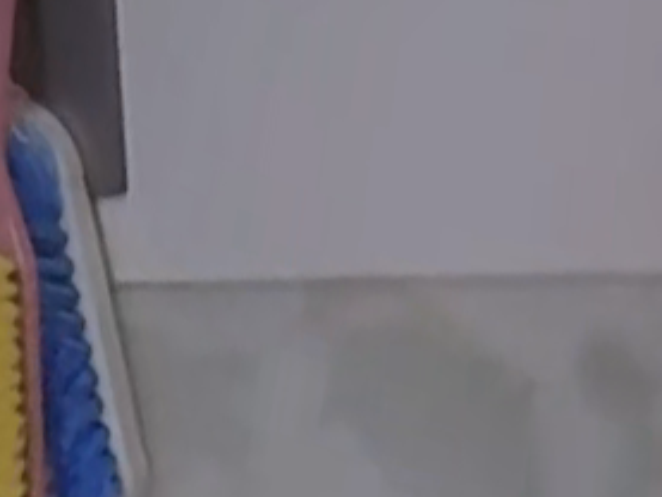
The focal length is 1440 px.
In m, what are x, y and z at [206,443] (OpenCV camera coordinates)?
(-0.042, 0.065, 0.489)

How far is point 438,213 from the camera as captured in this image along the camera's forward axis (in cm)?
46.6

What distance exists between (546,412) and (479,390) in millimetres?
22

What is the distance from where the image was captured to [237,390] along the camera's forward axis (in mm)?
479

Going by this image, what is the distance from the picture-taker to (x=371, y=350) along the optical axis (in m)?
0.462

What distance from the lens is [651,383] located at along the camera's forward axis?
0.441m

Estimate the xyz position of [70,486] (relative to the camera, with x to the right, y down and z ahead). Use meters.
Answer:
(-0.079, 0.072, 0.444)

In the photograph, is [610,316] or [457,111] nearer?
[457,111]

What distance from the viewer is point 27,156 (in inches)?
17.45

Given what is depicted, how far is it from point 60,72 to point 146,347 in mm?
96

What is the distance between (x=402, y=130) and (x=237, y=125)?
62 mm

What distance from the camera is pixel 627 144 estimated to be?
398 mm

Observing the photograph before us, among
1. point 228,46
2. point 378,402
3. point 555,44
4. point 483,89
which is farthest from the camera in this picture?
point 378,402

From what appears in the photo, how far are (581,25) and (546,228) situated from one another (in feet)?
0.450

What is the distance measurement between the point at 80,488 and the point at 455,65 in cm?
17.8

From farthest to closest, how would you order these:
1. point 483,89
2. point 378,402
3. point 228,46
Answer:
point 378,402 > point 228,46 > point 483,89

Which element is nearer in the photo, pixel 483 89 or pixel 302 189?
pixel 483 89

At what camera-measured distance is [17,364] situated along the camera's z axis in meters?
0.412

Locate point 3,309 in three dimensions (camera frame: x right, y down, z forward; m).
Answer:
(-0.092, 0.017, 0.406)

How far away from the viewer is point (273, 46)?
0.405 m

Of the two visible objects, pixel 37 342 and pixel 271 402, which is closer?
pixel 37 342

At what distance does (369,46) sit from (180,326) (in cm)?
14.2

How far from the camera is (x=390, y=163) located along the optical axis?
44.4cm
